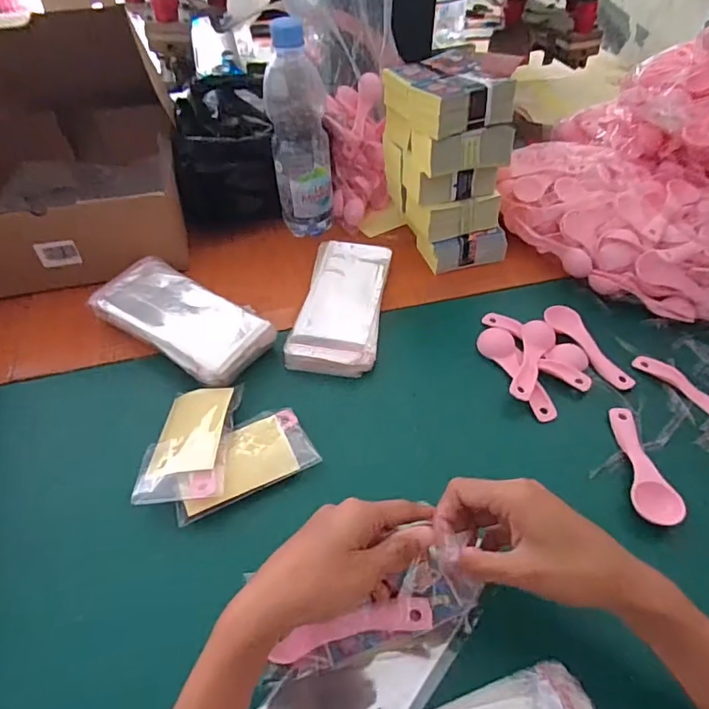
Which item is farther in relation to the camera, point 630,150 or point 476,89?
point 630,150

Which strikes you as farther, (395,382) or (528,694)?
(395,382)

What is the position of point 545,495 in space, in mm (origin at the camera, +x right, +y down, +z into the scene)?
(114, 84, 302)

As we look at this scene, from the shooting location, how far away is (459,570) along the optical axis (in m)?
0.307

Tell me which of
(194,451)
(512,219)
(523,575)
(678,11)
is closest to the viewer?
(523,575)

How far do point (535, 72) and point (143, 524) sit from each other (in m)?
1.077

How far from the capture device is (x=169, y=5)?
2.298ft

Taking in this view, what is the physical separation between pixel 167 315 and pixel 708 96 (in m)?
0.642

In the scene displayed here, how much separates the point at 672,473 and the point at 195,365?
1.386 ft

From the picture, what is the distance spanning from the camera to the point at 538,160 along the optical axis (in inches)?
24.35

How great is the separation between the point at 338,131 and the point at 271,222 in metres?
0.143

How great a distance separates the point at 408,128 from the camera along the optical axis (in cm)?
55.3

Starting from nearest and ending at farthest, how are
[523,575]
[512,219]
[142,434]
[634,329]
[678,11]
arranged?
[523,575] → [142,434] → [634,329] → [512,219] → [678,11]

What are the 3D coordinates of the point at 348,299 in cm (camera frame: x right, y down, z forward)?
(-0.6, -5.9, 54.1)

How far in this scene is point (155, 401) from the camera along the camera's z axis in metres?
0.492

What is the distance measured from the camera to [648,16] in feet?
4.930

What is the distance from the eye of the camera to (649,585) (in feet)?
0.893

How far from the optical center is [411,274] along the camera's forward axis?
597mm

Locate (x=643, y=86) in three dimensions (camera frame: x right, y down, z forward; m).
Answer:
(0.359, -0.333, 0.615)

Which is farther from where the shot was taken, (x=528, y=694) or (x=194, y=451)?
(x=194, y=451)

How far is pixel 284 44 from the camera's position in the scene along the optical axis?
0.490m

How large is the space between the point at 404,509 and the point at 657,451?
0.251 meters

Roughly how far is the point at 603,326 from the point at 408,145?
0.962 ft
